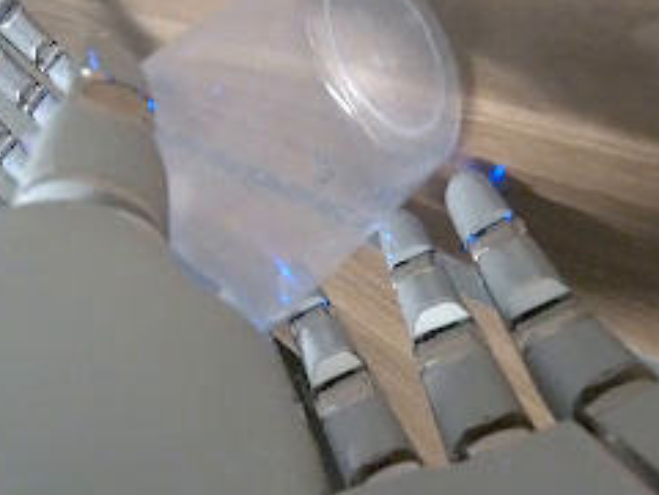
How much distance separates the camera from the spot at column 218, row 237? Measure in m. Leave out the unit.
0.131
which one closer to camera, the spot at column 514, row 240 or the spot at column 160, row 4?
spot at column 514, row 240
Depth-wise, which is further back, the spot at column 215, row 136 or the spot at column 355, row 287?
spot at column 355, row 287
camera to the spot at column 311, row 103 distance pls
Measure in m. Leave out the unit.
0.142
From the camera, how far is the spot at column 275, row 34? Measure in m. Leave out the unit.
0.141
